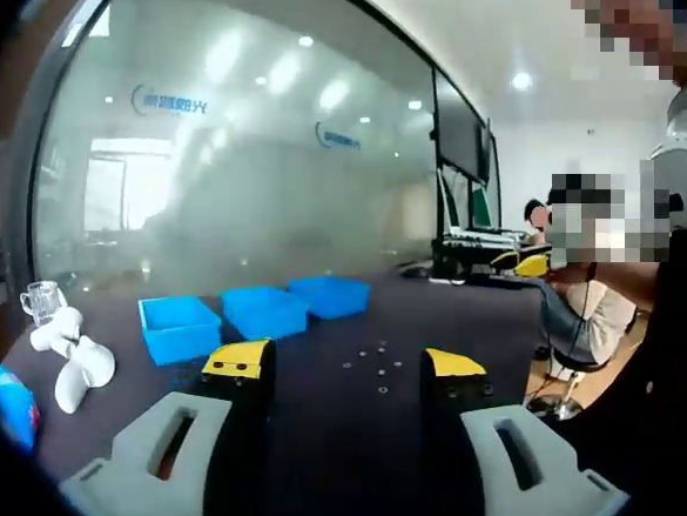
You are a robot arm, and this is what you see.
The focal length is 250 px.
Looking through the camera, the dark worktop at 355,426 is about 19.5 cm away.
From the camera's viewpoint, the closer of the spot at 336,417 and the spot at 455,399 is the spot at 455,399.
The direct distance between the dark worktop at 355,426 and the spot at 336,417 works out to 2.2 cm.
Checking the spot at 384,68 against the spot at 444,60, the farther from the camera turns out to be the spot at 444,60.
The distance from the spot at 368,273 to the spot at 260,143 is 59.3 cm.
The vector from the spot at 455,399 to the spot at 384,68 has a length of 145.8 cm.
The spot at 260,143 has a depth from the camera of 67.2 cm.
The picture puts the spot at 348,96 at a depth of 89.7 cm.
